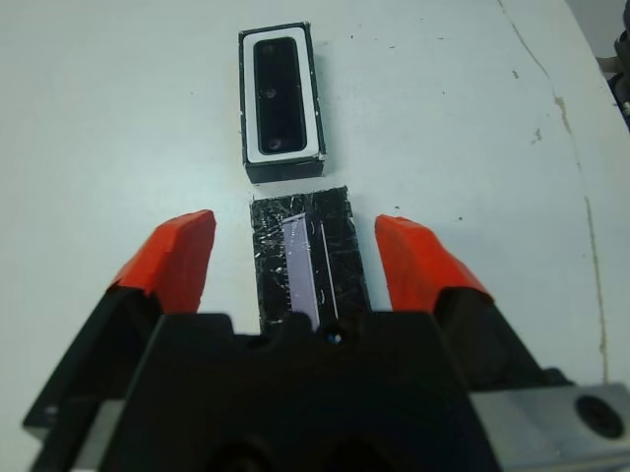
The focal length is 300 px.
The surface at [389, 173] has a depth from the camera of 7.4 inches.
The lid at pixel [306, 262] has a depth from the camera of 6.0 inches.
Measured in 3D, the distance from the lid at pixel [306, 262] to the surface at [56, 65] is 11.1 inches.
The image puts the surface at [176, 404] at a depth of 1.8 inches.
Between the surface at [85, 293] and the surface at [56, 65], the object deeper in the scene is the surface at [56, 65].
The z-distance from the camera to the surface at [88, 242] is 7.8 inches.
